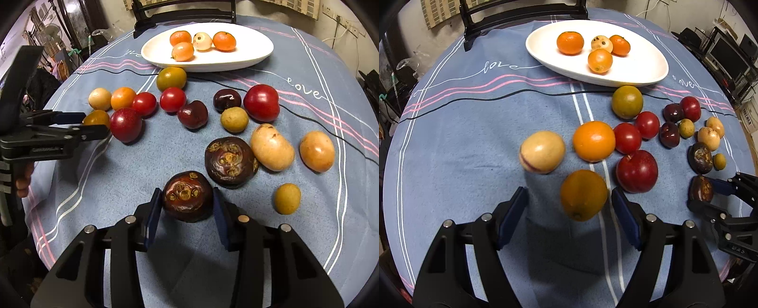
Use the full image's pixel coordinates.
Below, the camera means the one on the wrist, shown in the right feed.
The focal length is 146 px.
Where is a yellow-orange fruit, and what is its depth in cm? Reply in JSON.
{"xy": [584, 195], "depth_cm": 9.8}
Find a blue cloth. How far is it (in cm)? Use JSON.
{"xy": [474, 123], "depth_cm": 14.8}
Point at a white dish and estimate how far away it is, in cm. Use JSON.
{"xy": [639, 64], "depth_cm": 20.9}
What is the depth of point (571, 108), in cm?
16.7
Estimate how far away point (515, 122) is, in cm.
15.4
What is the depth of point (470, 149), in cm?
13.6
